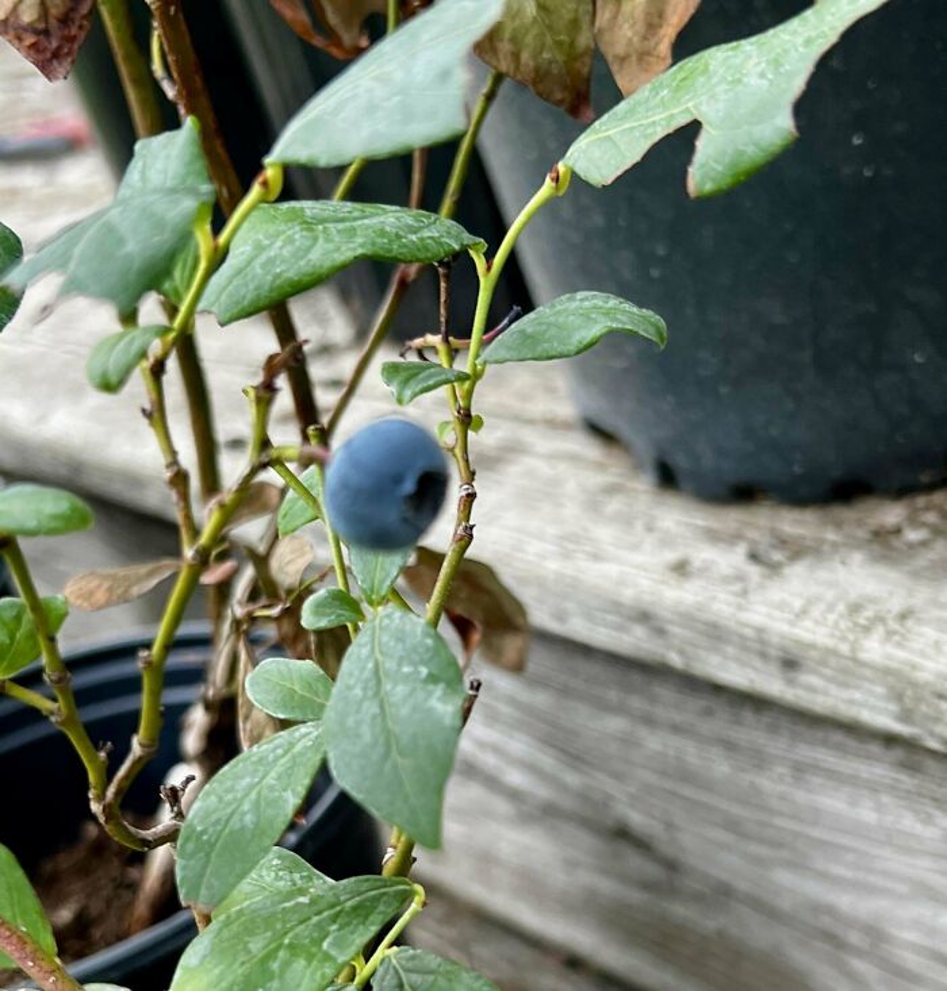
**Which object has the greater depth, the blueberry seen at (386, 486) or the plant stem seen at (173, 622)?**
the plant stem

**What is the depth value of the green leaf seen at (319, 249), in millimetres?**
Somewhere near 201mm.

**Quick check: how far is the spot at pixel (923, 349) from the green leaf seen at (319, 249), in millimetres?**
Best guess: 146mm.

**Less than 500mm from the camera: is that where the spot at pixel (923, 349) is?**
Yes

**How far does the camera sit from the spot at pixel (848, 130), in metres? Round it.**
The camera is 0.30m from the spot at pixel (848, 130).

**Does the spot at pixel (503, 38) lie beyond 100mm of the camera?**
Yes

